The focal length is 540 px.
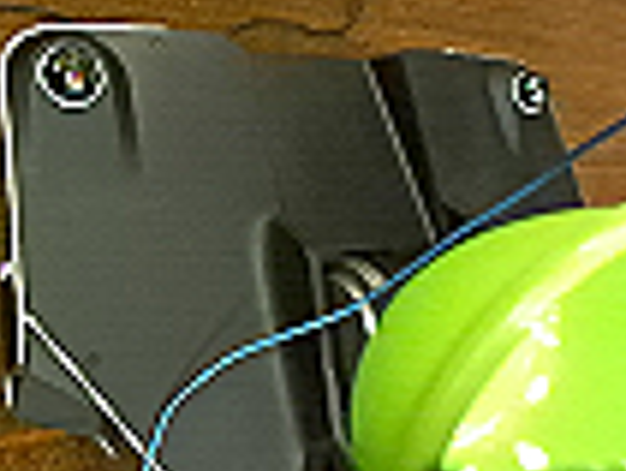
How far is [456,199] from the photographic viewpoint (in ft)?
1.962

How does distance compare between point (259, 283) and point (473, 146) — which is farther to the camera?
point (473, 146)

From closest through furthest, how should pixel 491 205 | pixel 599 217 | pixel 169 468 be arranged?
pixel 599 217 → pixel 169 468 → pixel 491 205

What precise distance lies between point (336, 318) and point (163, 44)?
0.970 feet

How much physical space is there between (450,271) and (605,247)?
0.112 ft

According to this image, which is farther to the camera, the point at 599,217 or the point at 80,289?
the point at 80,289

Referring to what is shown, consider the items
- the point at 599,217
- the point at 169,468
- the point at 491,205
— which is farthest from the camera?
the point at 491,205

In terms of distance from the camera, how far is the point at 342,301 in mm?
427

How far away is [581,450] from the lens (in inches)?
5.81

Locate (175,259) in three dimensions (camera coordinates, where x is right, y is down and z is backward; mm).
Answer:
(-112, 20, -433)

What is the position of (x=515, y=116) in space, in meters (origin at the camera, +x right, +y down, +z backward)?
(0.245, -0.146, -0.685)

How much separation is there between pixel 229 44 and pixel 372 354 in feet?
1.442

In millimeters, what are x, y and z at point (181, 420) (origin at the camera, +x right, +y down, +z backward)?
(-99, 139, -400)

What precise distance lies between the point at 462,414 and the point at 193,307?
1.095 ft

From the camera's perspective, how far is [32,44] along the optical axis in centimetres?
42.6

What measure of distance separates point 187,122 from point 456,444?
15.58 inches

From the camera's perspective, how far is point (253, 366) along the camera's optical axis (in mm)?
432

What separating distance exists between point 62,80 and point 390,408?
0.401 metres

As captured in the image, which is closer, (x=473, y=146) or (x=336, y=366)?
(x=336, y=366)

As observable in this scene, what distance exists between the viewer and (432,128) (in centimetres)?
61.4

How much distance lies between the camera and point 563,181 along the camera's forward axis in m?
0.687

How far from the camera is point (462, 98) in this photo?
2.136 feet

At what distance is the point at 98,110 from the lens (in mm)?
441
